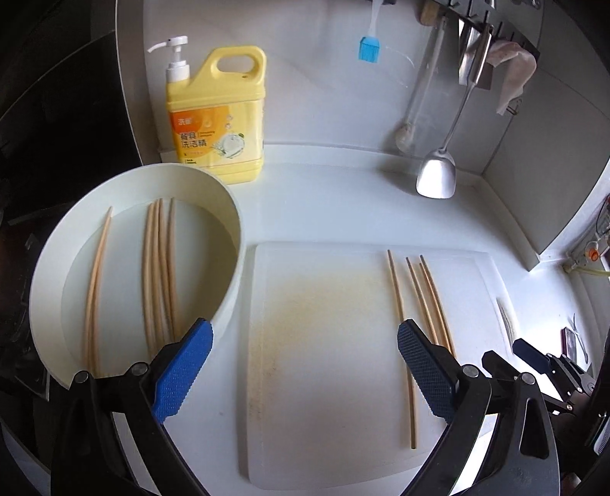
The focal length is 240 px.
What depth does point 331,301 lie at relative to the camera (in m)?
0.25

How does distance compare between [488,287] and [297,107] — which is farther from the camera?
[297,107]

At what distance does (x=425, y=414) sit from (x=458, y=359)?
0.261ft

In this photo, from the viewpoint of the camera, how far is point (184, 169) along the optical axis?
10.36 inches

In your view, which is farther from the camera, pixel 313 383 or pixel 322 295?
pixel 322 295

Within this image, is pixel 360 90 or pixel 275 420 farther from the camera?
pixel 360 90

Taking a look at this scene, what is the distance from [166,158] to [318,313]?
0.39m

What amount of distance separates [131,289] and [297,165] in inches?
13.46

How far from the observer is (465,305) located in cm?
25.8

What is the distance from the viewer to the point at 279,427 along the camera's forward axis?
0.533 ft

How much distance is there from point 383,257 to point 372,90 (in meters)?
0.29

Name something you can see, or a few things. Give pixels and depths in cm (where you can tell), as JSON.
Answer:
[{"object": "blue silicone brush", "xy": [368, 48]}, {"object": "board", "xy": [325, 343], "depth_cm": 21.6}, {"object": "yellow dish-soap bottle", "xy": [216, 112], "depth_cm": 25.8}]

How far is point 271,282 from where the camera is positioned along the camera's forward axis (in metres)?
0.25

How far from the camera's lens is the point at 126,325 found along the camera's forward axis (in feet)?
0.61

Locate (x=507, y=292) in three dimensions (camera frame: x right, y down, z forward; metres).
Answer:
(0.338, 0.072, 0.281)

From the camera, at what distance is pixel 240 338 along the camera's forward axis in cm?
21.7

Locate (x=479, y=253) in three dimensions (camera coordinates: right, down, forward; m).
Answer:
(0.300, 0.007, 0.326)

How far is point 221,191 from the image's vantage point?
0.25 metres
